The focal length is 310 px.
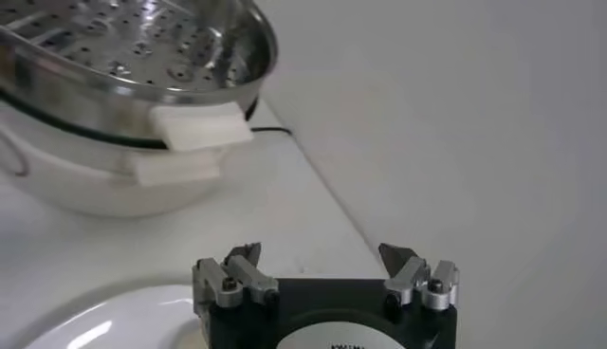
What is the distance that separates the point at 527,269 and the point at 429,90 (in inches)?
10.33

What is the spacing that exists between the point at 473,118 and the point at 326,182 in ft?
0.92

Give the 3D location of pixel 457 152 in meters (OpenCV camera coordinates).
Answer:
(0.204, -0.032, 0.419)

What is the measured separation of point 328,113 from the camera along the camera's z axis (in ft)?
1.93

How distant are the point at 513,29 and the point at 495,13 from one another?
0.095 ft

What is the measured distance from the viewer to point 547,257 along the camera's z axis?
0.37 m

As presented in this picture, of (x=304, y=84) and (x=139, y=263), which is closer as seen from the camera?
(x=139, y=263)

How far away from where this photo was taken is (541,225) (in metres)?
0.36

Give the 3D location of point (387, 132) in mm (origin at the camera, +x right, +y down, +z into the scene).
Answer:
(129, -70, 498)

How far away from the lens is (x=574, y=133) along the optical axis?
0.32 metres

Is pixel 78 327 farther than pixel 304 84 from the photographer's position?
No

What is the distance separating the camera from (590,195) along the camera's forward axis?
326 millimetres

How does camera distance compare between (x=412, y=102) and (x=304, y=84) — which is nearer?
(x=412, y=102)

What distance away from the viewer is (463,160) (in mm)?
416

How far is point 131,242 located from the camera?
372 mm

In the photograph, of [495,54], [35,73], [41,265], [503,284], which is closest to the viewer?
[35,73]

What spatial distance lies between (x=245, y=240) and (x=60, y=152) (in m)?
0.24

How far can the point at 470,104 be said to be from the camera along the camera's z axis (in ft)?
1.29

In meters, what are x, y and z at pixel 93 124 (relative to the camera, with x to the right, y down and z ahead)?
(-0.182, -0.044, 0.263)

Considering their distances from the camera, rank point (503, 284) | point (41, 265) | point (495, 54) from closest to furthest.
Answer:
1. point (41, 265)
2. point (495, 54)
3. point (503, 284)

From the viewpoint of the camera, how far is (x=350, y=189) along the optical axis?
58.2 centimetres

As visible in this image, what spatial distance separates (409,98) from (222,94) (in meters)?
0.29

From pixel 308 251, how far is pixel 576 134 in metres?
0.36
